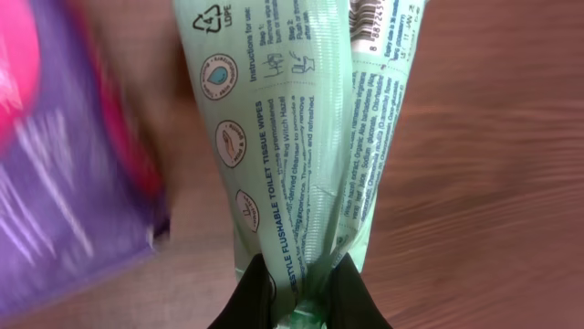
Depth difference? the spot at pixel (188,265) vs. the spot at pixel (19,62).
3.3 in.
What's the distance to the spot at pixel (29,23) from the camera position?
3.8 in.
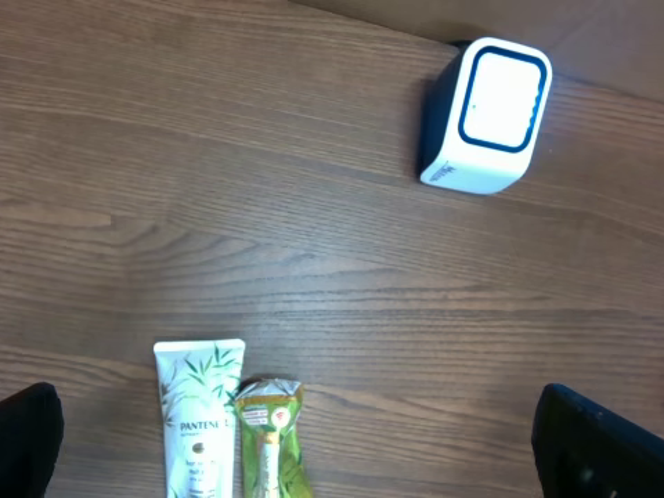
What's the distance to the spot at pixel (596,364) from the camera position?
19.6 in.
